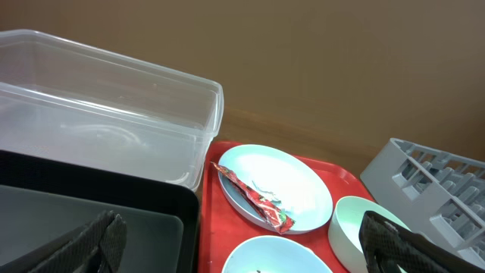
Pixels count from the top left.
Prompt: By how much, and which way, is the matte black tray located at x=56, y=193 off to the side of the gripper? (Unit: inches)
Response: 8 inches left

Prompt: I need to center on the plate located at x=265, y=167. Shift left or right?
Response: right

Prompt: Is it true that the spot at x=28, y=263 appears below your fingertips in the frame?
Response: yes

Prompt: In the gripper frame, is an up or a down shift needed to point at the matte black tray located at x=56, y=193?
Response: down

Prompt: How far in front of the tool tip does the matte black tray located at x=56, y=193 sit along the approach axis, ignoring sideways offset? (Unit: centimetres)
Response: ~14 centimetres

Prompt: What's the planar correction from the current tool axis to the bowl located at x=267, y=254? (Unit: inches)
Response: 1 inch right, 5 inches down

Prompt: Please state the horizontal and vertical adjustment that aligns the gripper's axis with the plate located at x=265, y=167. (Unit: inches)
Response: 2 inches right, 6 inches down

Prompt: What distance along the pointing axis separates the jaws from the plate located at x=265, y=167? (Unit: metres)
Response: ~0.29 metres

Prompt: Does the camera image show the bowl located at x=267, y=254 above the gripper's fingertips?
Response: no

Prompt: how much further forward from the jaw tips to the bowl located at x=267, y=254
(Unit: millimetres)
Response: ~97 millimetres

